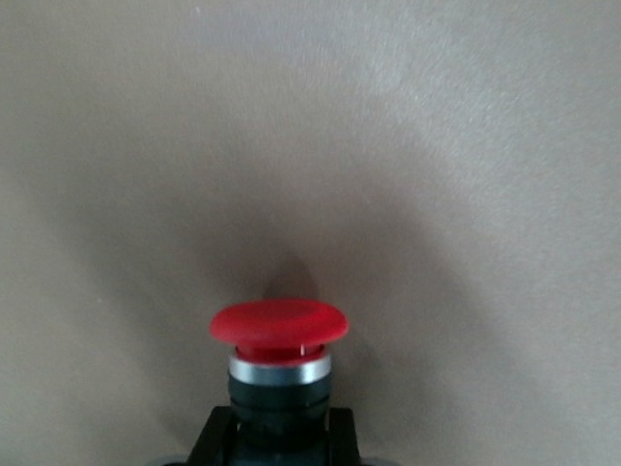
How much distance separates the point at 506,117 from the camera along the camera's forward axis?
0.14m

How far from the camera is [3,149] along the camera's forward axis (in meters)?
0.16

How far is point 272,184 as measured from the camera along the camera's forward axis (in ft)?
0.50

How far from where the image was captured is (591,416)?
6.02 inches

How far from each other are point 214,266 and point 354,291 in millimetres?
45

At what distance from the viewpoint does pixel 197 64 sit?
0.15 metres

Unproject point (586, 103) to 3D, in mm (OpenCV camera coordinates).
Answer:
(78, -36, 141)

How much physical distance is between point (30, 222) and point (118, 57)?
0.196ft

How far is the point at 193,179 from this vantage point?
155 mm

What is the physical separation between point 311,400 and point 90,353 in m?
0.08

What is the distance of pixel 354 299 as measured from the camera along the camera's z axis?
0.509ft

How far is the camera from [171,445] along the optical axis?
0.555ft

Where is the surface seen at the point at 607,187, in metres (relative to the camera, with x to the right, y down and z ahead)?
(0.086, -0.013, 0.143)

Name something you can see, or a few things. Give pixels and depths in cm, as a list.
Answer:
- button [278, 355]: 13.7 cm

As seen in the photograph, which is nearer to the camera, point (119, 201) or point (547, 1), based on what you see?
point (547, 1)
